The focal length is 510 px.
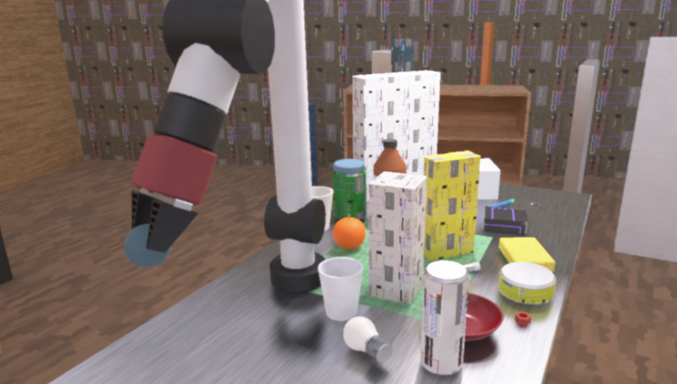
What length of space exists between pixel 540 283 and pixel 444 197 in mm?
217

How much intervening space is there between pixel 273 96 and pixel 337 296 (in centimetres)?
30.1

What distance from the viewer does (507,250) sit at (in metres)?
0.897

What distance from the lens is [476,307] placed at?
2.444 ft

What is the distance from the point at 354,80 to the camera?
3.845 feet

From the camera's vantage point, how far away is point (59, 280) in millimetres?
2352

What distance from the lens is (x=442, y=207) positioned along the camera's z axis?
893 millimetres

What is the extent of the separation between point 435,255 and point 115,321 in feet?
5.119

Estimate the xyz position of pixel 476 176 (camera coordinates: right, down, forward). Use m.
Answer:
(0.244, -0.028, 0.899)

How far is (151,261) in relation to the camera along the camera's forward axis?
46.2cm

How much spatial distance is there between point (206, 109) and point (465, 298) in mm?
358

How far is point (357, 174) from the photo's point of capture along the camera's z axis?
1.077 meters

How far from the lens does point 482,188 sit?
3.990ft

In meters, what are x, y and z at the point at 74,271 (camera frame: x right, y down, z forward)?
(-1.228, 0.369, 2.435)

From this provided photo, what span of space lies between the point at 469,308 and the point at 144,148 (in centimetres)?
50.5

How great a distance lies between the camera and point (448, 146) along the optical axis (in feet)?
8.242

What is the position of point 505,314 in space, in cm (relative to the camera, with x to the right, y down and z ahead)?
(24.8, 18.2, 74.8)

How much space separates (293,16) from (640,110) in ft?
6.876
